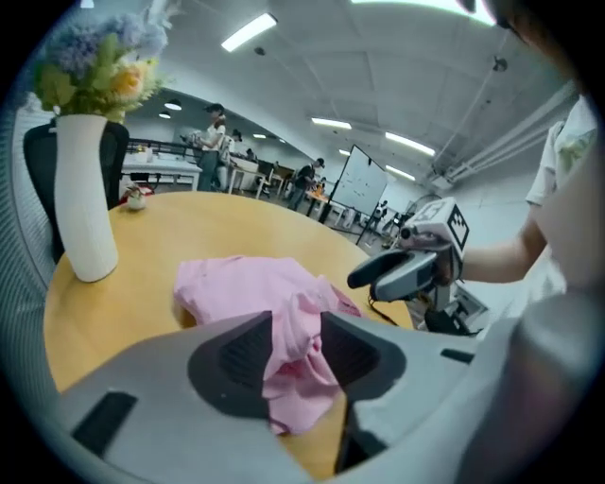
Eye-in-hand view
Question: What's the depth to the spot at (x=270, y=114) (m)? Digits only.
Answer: 3.359

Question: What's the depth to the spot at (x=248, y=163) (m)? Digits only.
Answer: 3.700

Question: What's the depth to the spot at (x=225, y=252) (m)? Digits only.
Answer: 0.308

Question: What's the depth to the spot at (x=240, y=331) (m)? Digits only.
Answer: 0.062

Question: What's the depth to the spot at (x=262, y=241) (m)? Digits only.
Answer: 0.414

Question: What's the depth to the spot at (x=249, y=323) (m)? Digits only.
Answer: 0.073

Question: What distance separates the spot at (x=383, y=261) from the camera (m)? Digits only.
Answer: 0.203

